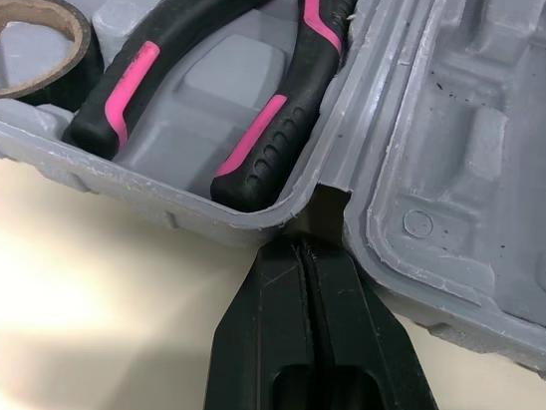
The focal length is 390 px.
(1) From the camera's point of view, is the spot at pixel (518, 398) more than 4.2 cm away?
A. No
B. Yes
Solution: B
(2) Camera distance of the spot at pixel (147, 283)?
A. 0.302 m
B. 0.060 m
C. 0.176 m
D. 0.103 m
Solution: D
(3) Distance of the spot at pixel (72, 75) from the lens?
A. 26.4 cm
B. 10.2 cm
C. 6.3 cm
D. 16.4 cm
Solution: B
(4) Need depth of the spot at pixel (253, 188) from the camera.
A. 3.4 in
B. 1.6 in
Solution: A
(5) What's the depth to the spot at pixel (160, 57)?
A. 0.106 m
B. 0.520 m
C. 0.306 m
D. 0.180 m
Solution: A
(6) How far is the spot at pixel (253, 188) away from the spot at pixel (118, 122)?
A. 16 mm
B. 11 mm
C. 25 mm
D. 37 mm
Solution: D
